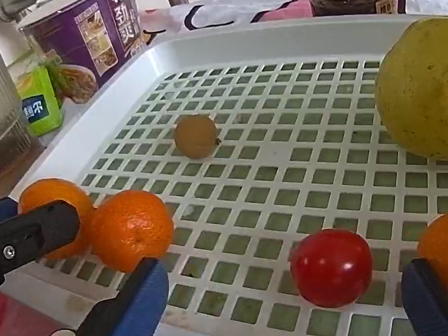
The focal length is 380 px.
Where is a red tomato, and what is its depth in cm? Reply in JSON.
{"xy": [331, 267], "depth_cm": 12.4}
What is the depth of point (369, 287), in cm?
13.9
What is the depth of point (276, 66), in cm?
28.2
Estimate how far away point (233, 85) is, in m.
0.274
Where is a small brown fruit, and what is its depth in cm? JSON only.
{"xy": [196, 135], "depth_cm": 21.0}
